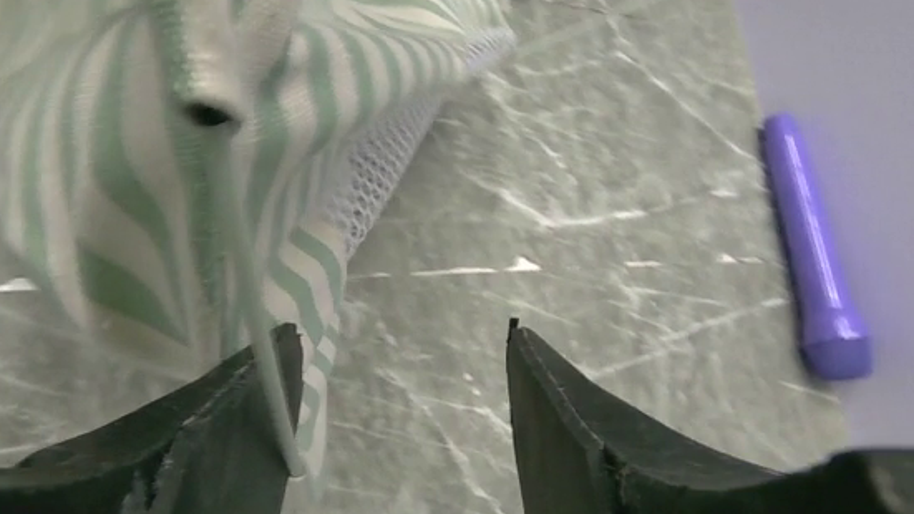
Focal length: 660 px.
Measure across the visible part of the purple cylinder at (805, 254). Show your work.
Real size: about 22.8 cm
Edges: (763, 126), (847, 378)
Apparent size = sqrt((847 - 763)^2 + (378 - 126)^2) = 266 px
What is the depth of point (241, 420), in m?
0.106
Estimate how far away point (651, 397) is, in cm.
47.0
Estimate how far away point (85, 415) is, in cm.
32.8
